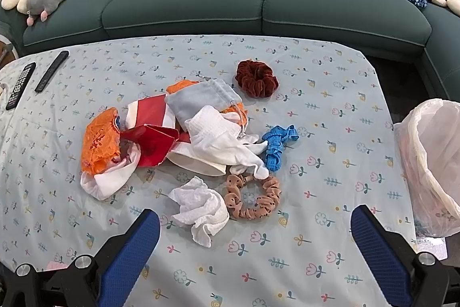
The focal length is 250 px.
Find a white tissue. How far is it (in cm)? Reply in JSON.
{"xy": [202, 207], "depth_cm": 27.3}
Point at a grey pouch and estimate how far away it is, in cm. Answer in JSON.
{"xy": [215, 93], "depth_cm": 36.3}
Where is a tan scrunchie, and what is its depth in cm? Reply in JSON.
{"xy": [264, 204], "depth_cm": 29.6}
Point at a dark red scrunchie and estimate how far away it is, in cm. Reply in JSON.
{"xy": [253, 77], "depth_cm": 42.0}
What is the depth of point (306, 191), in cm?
32.1
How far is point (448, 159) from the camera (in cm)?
43.4
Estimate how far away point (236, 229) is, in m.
0.292
